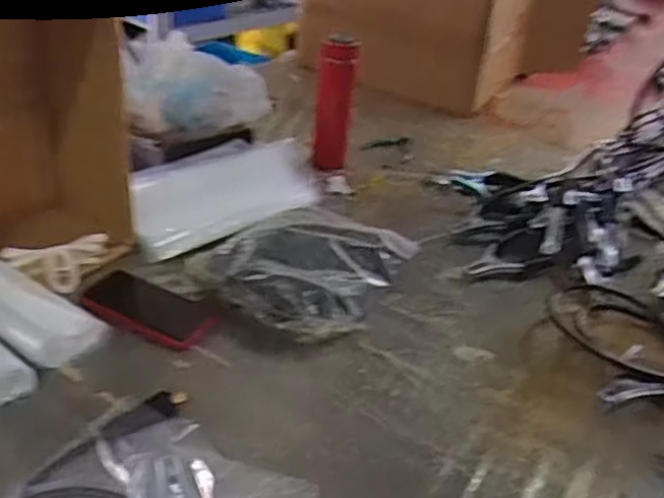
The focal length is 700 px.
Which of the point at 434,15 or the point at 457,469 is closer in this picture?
the point at 457,469

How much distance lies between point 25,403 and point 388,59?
119.8 cm

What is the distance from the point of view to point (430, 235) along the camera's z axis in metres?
1.132

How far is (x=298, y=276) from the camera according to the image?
887mm

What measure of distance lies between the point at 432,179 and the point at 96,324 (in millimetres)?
667

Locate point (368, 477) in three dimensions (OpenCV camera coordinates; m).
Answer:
(0.036, 0.227, 0.699)

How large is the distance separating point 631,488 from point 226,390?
1.444 feet

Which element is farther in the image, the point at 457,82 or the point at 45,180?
the point at 457,82

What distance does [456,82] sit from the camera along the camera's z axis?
1593 mm

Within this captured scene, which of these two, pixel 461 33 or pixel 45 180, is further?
pixel 461 33

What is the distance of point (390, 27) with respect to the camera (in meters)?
1.615

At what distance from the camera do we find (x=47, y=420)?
28.18 inches

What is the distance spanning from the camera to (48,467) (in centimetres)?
66.2

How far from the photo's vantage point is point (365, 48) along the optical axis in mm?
1680

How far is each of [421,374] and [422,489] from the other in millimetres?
168

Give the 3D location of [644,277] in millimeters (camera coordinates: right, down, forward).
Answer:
(475, 44, 1067)

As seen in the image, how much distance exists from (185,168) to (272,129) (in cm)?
37.5

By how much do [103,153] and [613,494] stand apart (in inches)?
29.13

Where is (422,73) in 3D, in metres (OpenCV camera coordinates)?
(0.211, -0.408, 1.633)

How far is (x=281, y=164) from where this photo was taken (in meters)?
1.148

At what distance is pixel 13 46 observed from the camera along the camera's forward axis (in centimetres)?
90.4

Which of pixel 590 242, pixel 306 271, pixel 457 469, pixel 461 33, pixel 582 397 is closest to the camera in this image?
pixel 457 469

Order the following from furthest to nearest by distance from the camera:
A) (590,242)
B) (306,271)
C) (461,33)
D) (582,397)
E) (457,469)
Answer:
(461,33)
(590,242)
(306,271)
(582,397)
(457,469)
